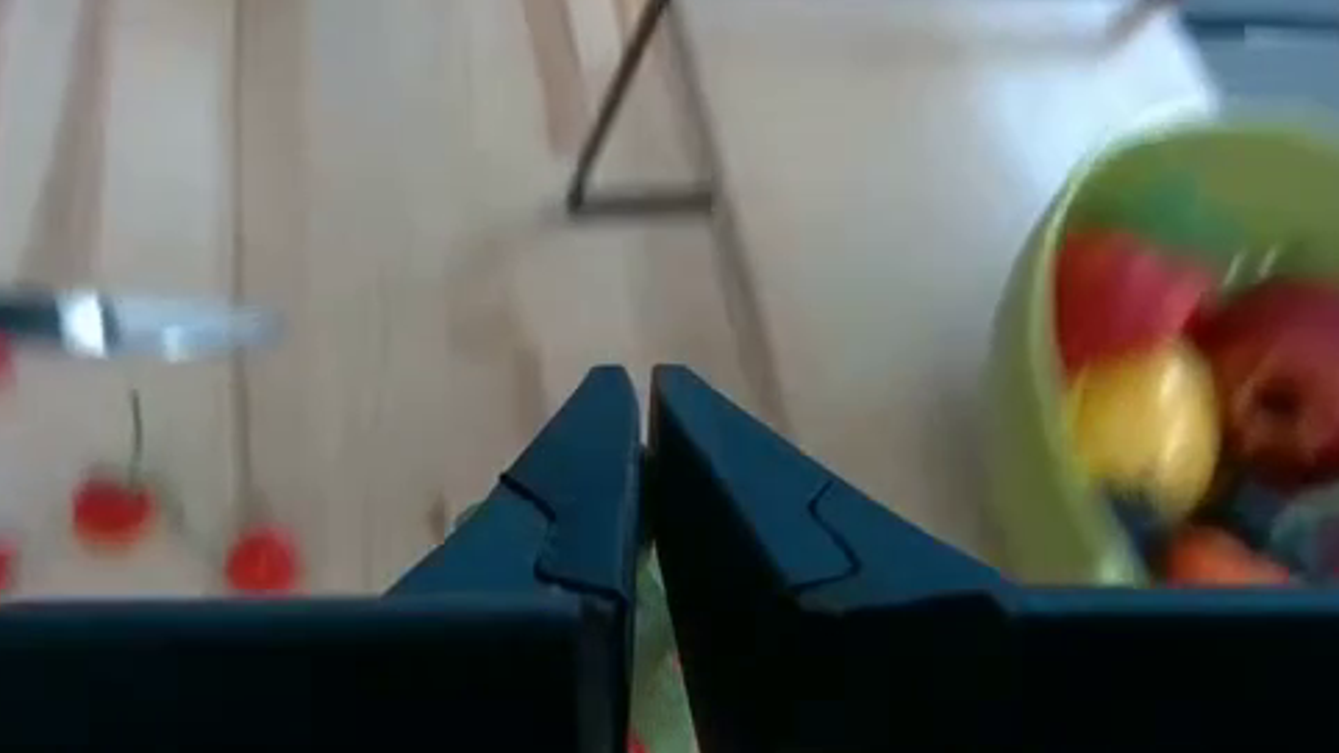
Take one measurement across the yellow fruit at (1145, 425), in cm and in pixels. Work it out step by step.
Actual size ≈ 3.4 cm
Opposite edges: (1127, 355), (1170, 516)
Size in the image = √((1170 − 1127)² + (516 − 355)²) = 167 px
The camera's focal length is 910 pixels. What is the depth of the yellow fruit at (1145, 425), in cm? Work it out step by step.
Distance from the camera = focal length × actual size ÷ size in the image = 910 × 3.4 ÷ 167 = 18.5 cm
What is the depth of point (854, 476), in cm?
22.8
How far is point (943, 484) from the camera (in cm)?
23.2
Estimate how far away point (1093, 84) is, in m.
0.307
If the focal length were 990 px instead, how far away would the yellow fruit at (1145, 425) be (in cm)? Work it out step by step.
Distance from the camera = focal length × actual size ÷ size in the image = 990 × 3.4 ÷ 167 = 20.2 cm
